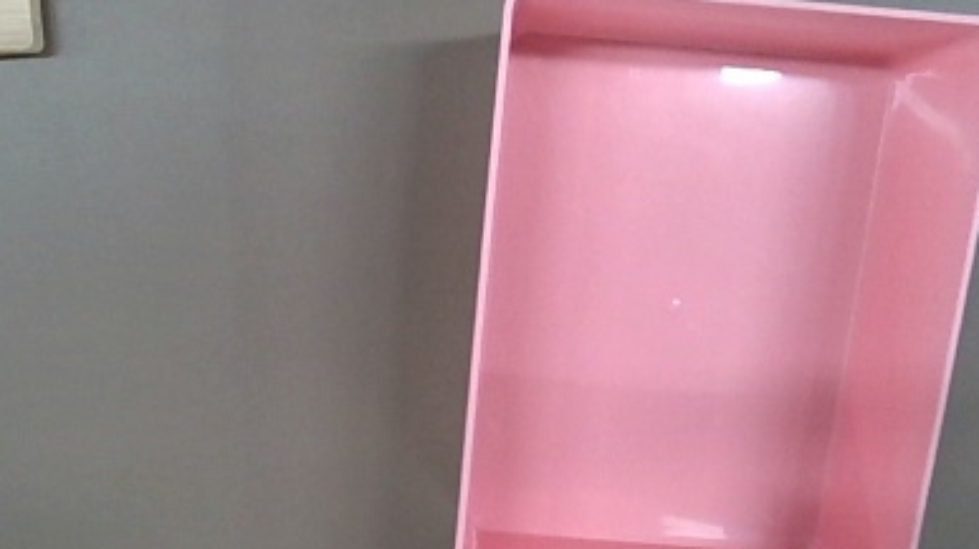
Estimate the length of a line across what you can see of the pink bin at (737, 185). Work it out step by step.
Actual size ≈ 25.4 cm
Edge pixels: (478, 294), (954, 337)
Apparent size = √((954 - 478)² + (337 - 294)²) = 478 px
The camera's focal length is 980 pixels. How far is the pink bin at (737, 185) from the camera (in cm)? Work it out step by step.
Distance = focal length × actual size / apparent size = 980 × 25.4 / 478 = 52.1 cm
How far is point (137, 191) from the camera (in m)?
0.57
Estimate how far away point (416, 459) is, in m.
0.60
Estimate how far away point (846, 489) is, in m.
0.58
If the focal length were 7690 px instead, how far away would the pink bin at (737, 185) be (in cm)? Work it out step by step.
Distance = focal length × actual size / apparent size = 7690 × 25.4 / 478 = 408.6 cm
